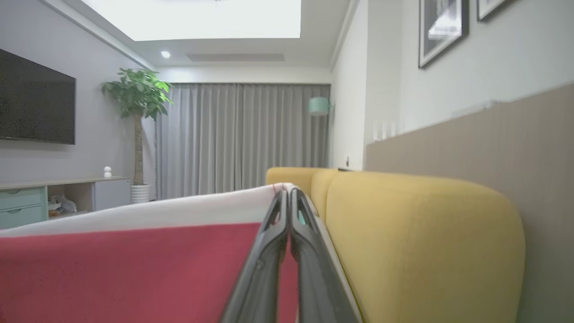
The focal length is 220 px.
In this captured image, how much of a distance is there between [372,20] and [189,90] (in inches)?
121.26

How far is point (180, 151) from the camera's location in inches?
147.46

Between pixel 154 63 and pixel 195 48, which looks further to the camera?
pixel 154 63

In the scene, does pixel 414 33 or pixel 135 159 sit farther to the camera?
pixel 135 159

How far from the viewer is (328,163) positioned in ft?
12.01

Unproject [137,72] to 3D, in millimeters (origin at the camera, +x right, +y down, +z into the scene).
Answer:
(-1976, -1406, 2852)

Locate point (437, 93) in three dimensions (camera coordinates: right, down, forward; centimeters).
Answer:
(86.2, -49.8, 125.0)

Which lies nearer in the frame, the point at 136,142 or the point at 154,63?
the point at 136,142

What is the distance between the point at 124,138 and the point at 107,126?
0.31 m

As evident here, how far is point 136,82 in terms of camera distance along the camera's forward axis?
277.9 centimetres

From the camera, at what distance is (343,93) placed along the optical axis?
8.387ft

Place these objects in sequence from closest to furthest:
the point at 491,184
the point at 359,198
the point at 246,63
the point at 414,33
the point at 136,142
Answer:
1. the point at 491,184
2. the point at 359,198
3. the point at 414,33
4. the point at 136,142
5. the point at 246,63

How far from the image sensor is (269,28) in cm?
262.9

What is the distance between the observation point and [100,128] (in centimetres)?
268.0

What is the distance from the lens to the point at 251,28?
2638mm

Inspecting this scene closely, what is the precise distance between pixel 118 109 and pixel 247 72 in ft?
6.34

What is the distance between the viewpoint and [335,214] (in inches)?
48.59

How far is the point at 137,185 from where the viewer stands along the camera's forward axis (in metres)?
3.01

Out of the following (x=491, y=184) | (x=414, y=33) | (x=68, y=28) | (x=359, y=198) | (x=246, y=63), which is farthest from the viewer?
(x=246, y=63)

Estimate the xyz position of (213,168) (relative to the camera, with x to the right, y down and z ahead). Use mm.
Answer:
(-1246, -187, 3738)

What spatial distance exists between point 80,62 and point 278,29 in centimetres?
230.0

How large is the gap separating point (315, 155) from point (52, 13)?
351.3cm

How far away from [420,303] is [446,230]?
0.552 feet
